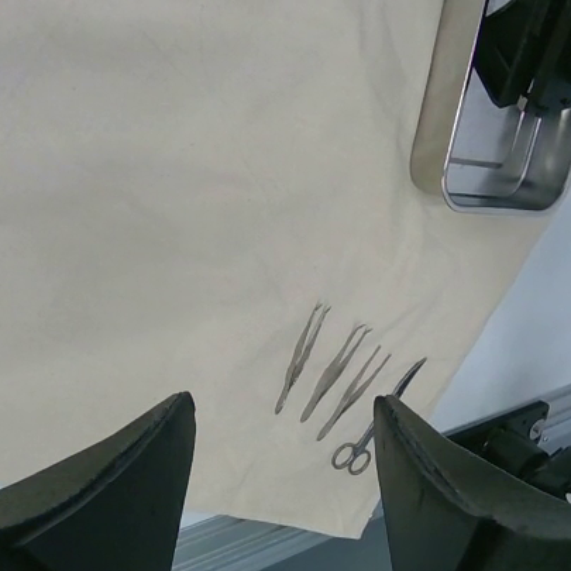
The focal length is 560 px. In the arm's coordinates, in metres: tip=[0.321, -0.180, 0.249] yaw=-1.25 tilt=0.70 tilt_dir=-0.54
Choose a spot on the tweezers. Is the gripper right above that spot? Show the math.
Tweezers: pixel (312, 330)
Spot straight below the gripper: (90, 224)
Offset right in the picture ≈ 0.156 m
Offset up in the picture ≈ -0.108 m
Picture right, in the arm's axes = (cos(yaw), sin(yaw)) = (cos(-1.25), sin(-1.25)) = (0.315, -0.949)
Picture up, in the arm's axes = (-sin(yaw), cos(yaw)) = (0.949, 0.315)
Move = offset right × picture right + offset up × picture up = 0.156 × (0.315, -0.949) + (-0.108) × (0.949, 0.315) = (-0.053, -0.182) m
Target = tip + move = (0.321, -0.180) + (-0.053, -0.182) = (0.268, -0.362) m
Distance to move = √((-0.053)² + (-0.182)²) = 0.190 m
Lined up (within 0.02 m)? 0.190 ≥ 0.02, so no
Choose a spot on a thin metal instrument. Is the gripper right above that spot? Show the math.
Thin metal instrument: pixel (355, 389)
Spot straight below the gripper: (90, 224)
Offset right in the picture ≈ 0.205 m
Offset up in the picture ≈ -0.180 m
Picture right, in the arm's axes = (cos(yaw), sin(yaw)) = (cos(-1.25), sin(-1.25)) = (0.315, -0.949)
Picture up, in the arm's axes = (-sin(yaw), cos(yaw)) = (0.949, 0.315)
Move = offset right × picture right + offset up × picture up = 0.205 × (0.315, -0.949) + (-0.180) × (0.949, 0.315) = (-0.106, -0.251) m
Target = tip + move = (0.321, -0.180) + (-0.106, -0.251) = (0.215, -0.431) m
Distance to move = √((-0.106)² + (-0.251)²) = 0.272 m
Lined up (within 0.02 m)? 0.272 ≥ 0.02, so no
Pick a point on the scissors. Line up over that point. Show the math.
Scissors: pixel (355, 450)
Spot straight below the gripper: (90, 224)
Offset right in the picture ≈ 0.211 m
Offset up in the picture ≈ -0.252 m
Picture right, in the arm's axes = (cos(yaw), sin(yaw)) = (cos(-1.25), sin(-1.25)) = (0.315, -0.949)
Picture up, in the arm's axes = (-sin(yaw), cos(yaw)) = (0.949, 0.315)
Move = offset right × picture right + offset up × picture up = 0.211 × (0.315, -0.949) + (-0.252) × (0.949, 0.315) = (-0.173, -0.280) m
Target = tip + move = (0.321, -0.180) + (-0.173, -0.280) = (0.148, -0.460) m
Distance to move = √((-0.173)² + (-0.280)²) = 0.329 m
Already lined up (within 0.02 m)? 0.329 ≥ 0.02, so no
